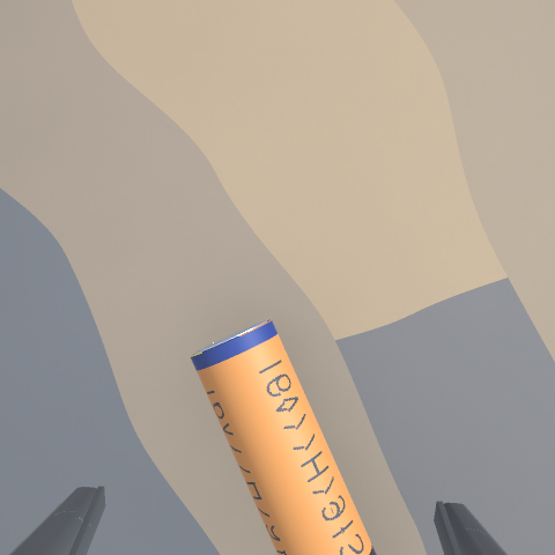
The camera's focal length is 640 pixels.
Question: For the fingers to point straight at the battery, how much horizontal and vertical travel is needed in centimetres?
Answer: 0.2 cm right / 1.1 cm up

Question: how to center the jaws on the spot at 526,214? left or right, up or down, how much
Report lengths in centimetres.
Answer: 5.3 cm right / 5.0 cm up

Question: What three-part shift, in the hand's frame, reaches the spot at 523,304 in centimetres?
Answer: 5.2 cm right / 3.2 cm up / 2.4 cm forward

